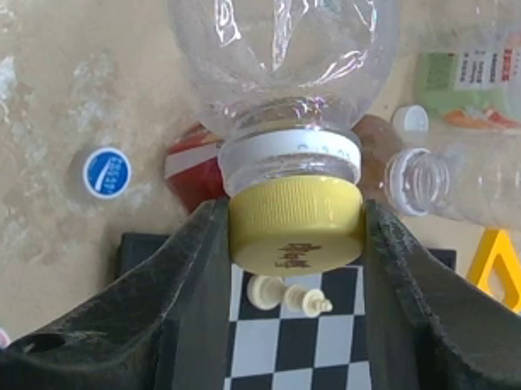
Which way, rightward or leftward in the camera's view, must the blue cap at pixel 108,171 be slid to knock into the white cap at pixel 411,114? rightward
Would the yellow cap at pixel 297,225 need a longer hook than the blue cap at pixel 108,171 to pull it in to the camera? no
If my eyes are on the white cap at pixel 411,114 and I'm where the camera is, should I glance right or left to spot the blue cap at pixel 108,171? left
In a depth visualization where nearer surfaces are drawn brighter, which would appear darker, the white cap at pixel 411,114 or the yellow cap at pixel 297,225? the white cap
